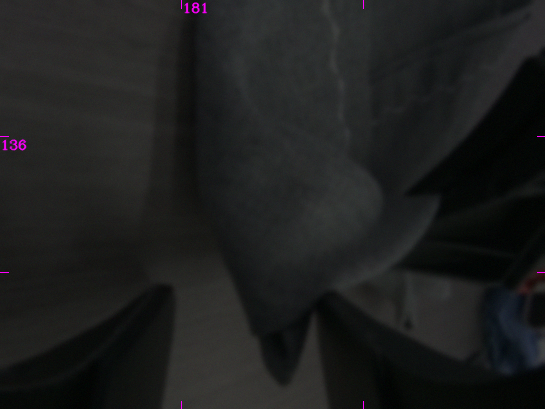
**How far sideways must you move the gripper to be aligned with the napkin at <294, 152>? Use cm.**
right: 1.8cm

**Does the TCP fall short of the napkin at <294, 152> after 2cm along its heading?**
yes

